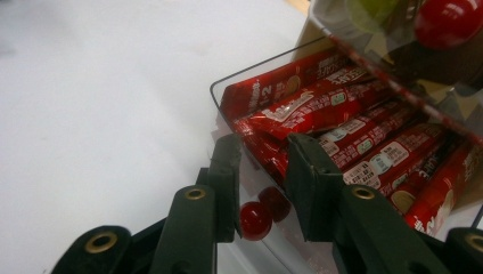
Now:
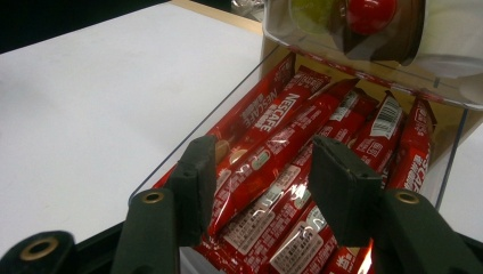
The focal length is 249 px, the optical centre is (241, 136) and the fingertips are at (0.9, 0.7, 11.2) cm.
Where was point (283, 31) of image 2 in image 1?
[331, 18]
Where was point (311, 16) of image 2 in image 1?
[368, 8]
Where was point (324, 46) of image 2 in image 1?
[373, 48]
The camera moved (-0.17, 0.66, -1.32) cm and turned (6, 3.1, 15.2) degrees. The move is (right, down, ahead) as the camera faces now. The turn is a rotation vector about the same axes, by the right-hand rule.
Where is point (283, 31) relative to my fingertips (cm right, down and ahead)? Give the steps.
In image 1: (331, 18)
Lens distortion: small
Corrected for the turn = (331, 18) rotated by (-6, -3.1, -15.2) degrees = (284, 33)
Disparity in y = 33 − 31 = 2 px, too small to triangulate
Estimated depth ≈ 14.1 cm
Right of the camera = (x − centre x) × depth / focal length = (283 − 241) × 14.1 / 249 = 2.4 cm
Down from the camera = (y − centre y) × depth / focal length = (31 − 136) × 14.1 / 249 = -5.9 cm
From the fingertips = (right, down, depth) − fingertips = (2.4, -5.9, 14.1) − (0.9, 0.7, 11.2) = (1.5, -6.6, 2.9) cm
Between the fingers? no
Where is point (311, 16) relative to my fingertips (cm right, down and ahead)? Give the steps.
In image 1: (368, 8)
Lens distortion: small
Corrected for the turn = (368, 8) rotated by (-6, -3.1, -15.2) degrees = (314, 17)
Disparity in x = 314 − 311 = 3 px, too small to triangulate
Estimated depth ≈ 12.8 cm
Right of the camera = (x − centre x) × depth / focal length = (311 − 241) × 12.8 / 249 = 3.6 cm
Down from the camera = (y − centre y) × depth / focal length = (16 − 136) × 12.8 / 249 = -6.2 cm
From the fingertips = (right, down, depth) − fingertips = (3.6, -6.2, 12.8) − (0.9, 0.7, 11.2) = (2.7, -6.9, 1.6) cm
Between the fingers? no
